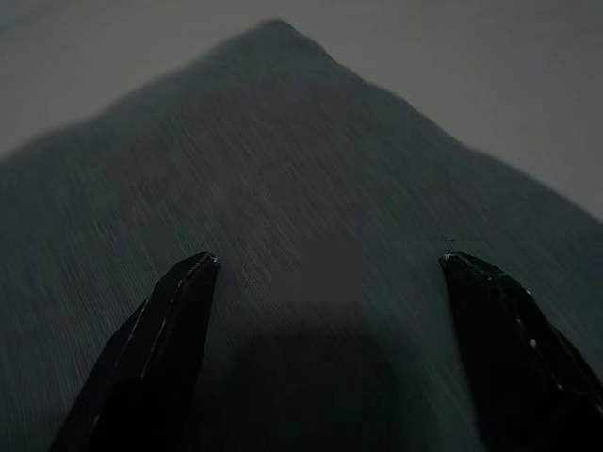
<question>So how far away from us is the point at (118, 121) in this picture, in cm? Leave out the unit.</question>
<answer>14.9</answer>
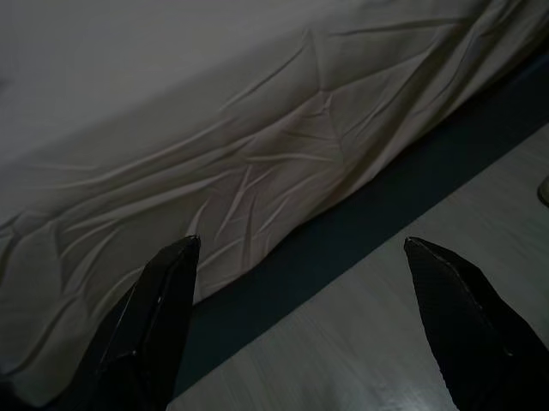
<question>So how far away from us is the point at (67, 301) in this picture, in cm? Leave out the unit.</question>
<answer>29.2</answer>
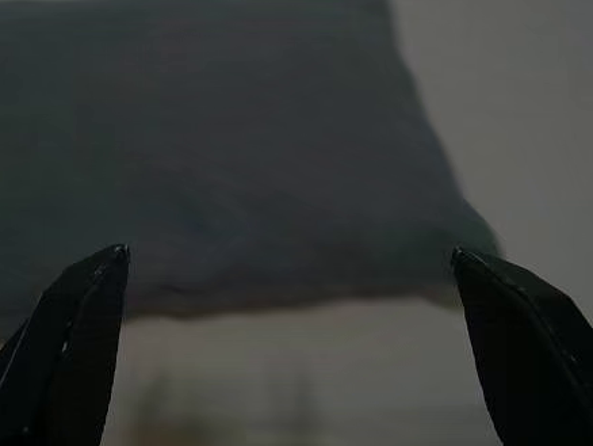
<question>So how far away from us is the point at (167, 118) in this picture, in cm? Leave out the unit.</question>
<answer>30.9</answer>
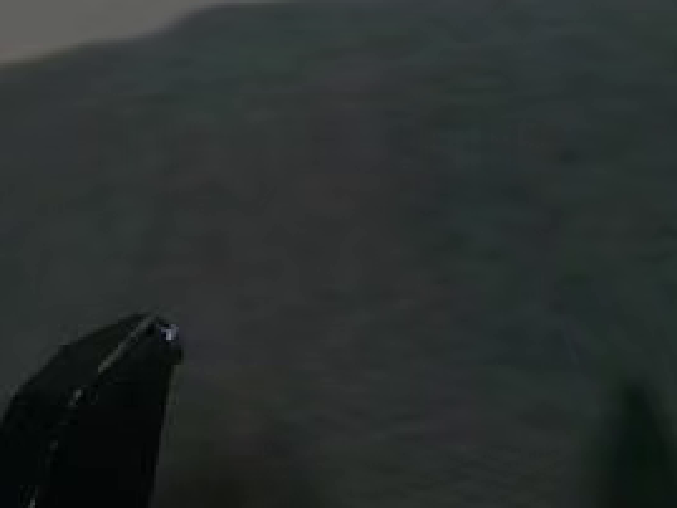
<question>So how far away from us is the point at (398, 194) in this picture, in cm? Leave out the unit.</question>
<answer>15.7</answer>
